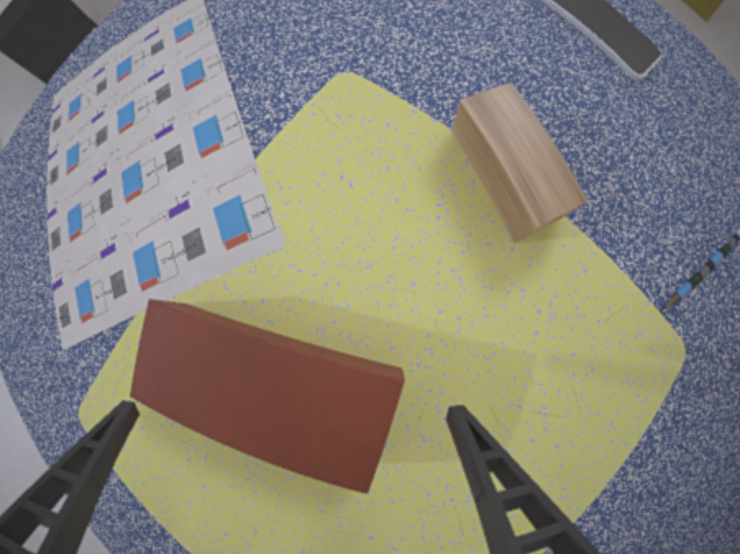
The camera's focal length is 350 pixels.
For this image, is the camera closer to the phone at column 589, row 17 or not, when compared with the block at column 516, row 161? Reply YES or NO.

NO.

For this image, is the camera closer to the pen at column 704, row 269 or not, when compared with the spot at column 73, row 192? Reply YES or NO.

YES.

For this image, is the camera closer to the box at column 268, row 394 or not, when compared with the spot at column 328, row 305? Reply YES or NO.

YES.

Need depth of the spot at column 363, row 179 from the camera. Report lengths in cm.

About 19.5 centimeters.

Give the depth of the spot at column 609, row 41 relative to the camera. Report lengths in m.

About 0.191 meters.

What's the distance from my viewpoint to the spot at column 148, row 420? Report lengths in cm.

About 18.5 centimeters.

